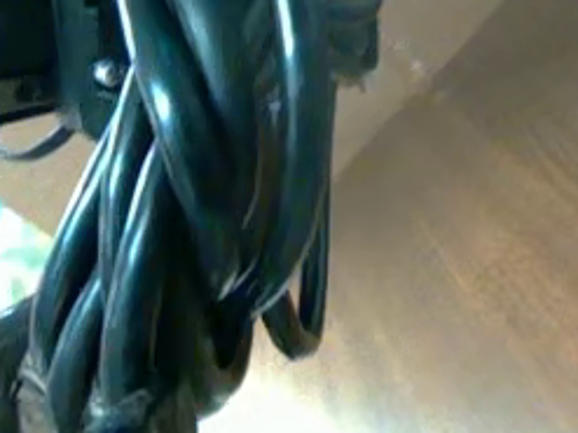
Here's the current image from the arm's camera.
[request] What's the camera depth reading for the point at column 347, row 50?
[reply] ~16 centimeters
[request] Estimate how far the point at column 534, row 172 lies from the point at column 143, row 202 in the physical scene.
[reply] ~51 centimeters
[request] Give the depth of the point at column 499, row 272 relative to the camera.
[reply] ~53 centimeters
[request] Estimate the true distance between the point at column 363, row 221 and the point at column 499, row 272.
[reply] ~24 centimeters
